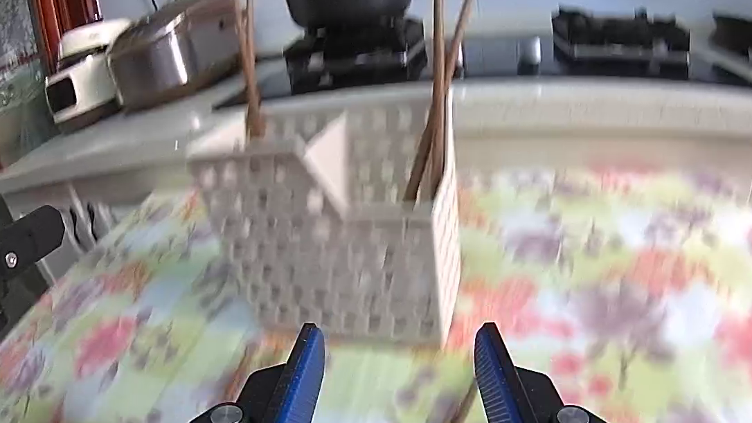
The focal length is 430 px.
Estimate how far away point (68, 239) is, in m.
0.73
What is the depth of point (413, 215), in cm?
21.2
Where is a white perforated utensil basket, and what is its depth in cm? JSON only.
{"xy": [324, 241], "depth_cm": 24.0}
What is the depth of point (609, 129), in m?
0.42
